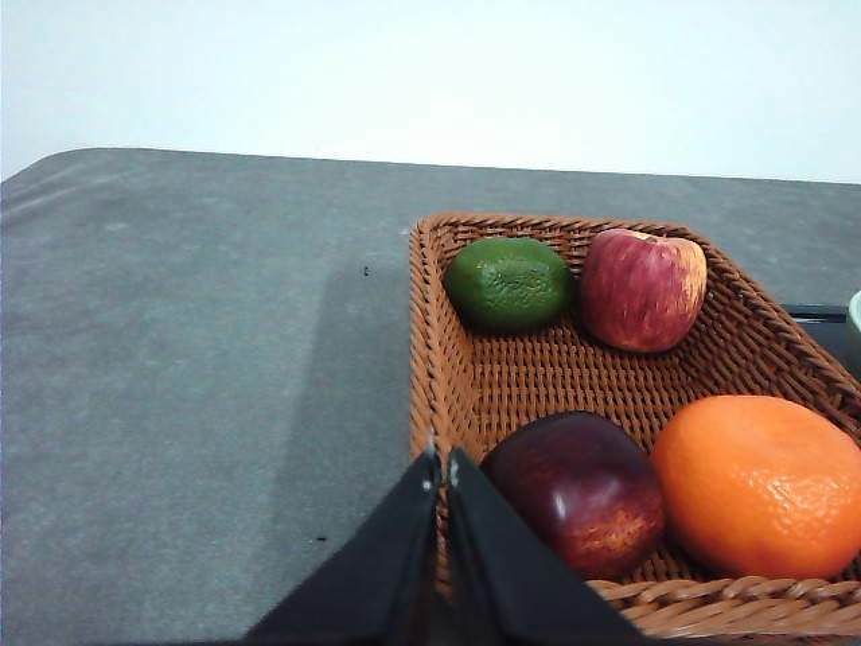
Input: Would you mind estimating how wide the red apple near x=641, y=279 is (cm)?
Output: 6.9 centimetres
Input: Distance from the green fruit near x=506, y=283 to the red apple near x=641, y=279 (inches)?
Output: 2.9 inches
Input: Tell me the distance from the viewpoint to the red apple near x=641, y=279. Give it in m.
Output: 0.339 metres
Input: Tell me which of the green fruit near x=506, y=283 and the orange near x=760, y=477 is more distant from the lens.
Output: The green fruit
